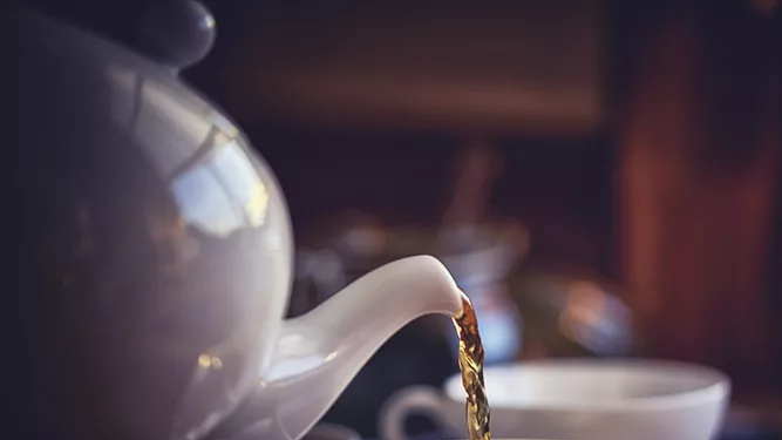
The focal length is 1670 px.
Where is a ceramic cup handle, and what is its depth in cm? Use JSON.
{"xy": [406, 410], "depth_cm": 59.9}
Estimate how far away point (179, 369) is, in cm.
42.0
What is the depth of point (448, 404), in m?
0.585
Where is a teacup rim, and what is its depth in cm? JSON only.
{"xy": [613, 405], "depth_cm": 55.8}
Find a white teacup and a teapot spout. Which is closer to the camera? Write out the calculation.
White teacup: at (585, 406), depth ≈ 55.6 cm
Teapot spout: at (320, 364), depth ≈ 47.1 cm
Comparison: 47.1 < 55.6
Closer to the camera: teapot spout
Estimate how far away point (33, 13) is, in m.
0.416
